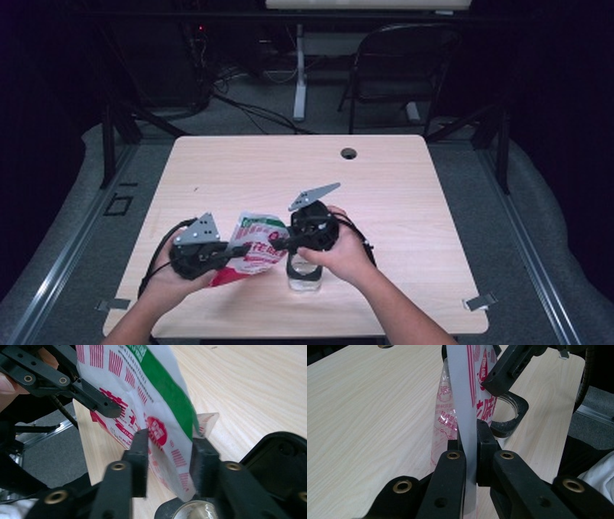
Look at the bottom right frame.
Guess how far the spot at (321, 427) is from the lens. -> Roughly 28.9 centimeters.
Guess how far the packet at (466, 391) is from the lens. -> Roughly 7.7 centimeters.
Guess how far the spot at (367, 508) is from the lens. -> Roughly 21.8 centimeters.
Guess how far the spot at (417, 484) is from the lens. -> Roughly 6.1 centimeters.
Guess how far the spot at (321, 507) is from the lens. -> Roughly 21.7 centimeters.
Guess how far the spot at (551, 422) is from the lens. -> Roughly 31.3 centimeters.
